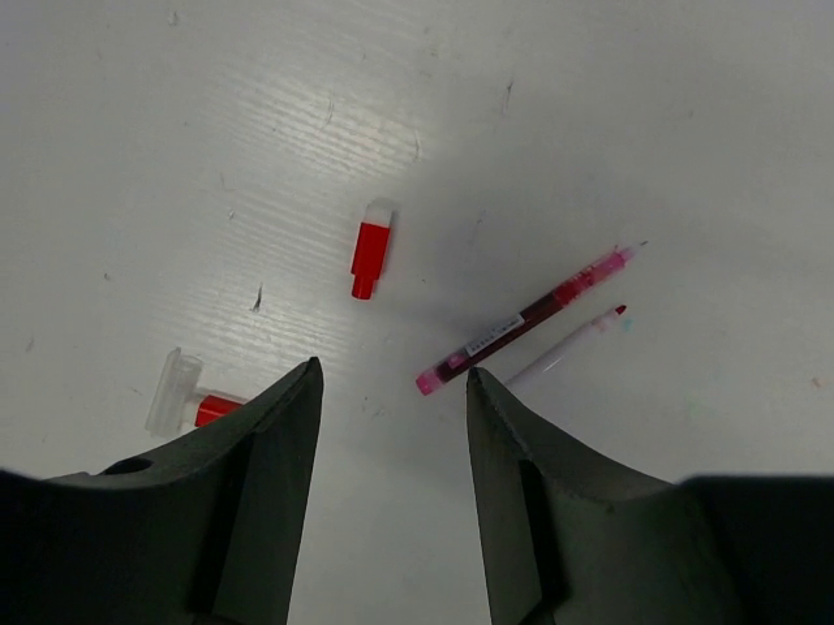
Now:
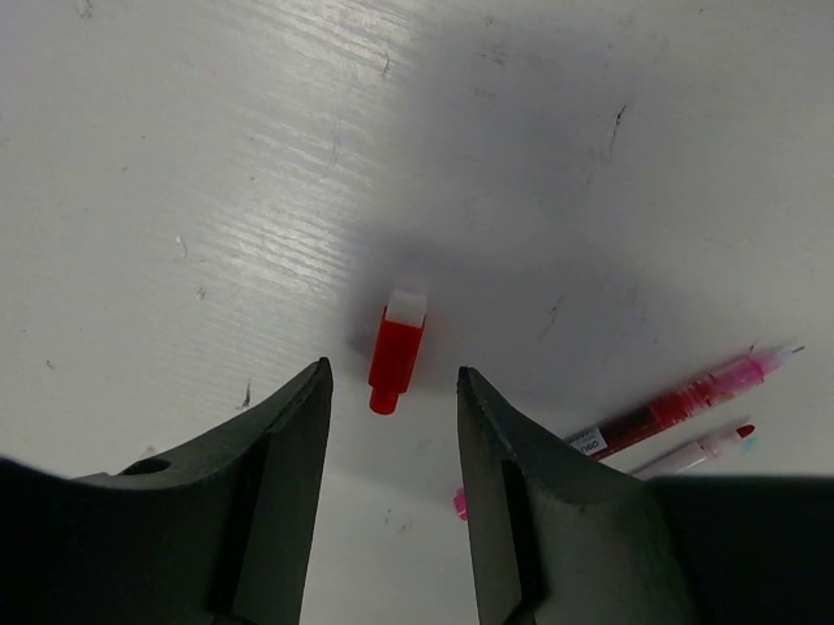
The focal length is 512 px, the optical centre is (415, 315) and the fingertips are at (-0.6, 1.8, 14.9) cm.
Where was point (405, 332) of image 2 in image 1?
[377, 231]
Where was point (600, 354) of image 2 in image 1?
[514, 253]
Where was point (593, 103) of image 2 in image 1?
[492, 79]
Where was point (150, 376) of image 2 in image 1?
[185, 285]
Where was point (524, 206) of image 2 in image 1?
[454, 145]
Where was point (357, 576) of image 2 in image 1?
[340, 464]
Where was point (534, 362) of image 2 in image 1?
[469, 259]
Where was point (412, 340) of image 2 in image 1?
[382, 237]
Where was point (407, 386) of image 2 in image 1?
[379, 274]
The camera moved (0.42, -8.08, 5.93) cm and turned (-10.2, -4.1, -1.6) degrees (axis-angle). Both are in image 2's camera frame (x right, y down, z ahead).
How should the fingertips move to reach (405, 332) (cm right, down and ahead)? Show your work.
Same point in image 1: (377, 231)
Lens distortion: small
Corrected for the turn = (377, 231) rotated by (10.2, 4.1, 1.6) degrees = (417, 133)
Parallax in y = 133 - 332 = -199 px
Pixels from centre = 133 - 315 = -182 px
Depth = (focal length * move down - pixels from centre * move ahead) / parallax = (512 * (-8.08) - (-182) * 5.93) / (-199) = (-4136.96 - (-1079.26)) / (-199) = -3057.7 / (-199) = 15.4 cm
Right of the camera = (x - centre x) * depth / focal length = (405 - 415) * 15.4 / 512 = -0.3 cm
Down from the camera = (y - centre y) * depth / focal length = (332 - 315) * 15.4 / 512 = 0.5 cm
Offset = (right, down, depth) - fingertips = (-0.3, 0.5, 15.4) - (-0.6, 1.8, 14.9) = (0.3, -1.3, 0.5) cm
Between the fingers? maybe
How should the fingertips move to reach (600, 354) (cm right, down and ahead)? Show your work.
Same point in image 1: (514, 253)
Lens distortion: small
Corrected for the turn = (514, 253) rotated by (10.2, 4.1, 1.6) degrees = (560, 159)
Parallax in y = 159 - 354 = -195 px
Pixels from centre = 159 - 315 = -156 px
Depth = (focal length * move down - pixels from centre * move ahead) / parallax = (512 * (-8.08) - (-156) * 5.93) / (-195) = (-4136.96 - (-925.08)) / (-195) = -3211.88 / (-195) = 16.5 cm
Right of the camera = (x - centre x) * depth / focal length = (600 - 415) * 16.5 / 512 = 6.0 cm
Down from the camera = (y - centre y) * depth / focal length = (354 - 315) * 16.5 / 512 = 1.3 cm
Offset = (right, down, depth) - fingertips = (6.0, 1.3, 16.5) - (-0.6, 1.8, 14.9) = (6.6, -0.5, 1.6) cm
Between the fingers? no
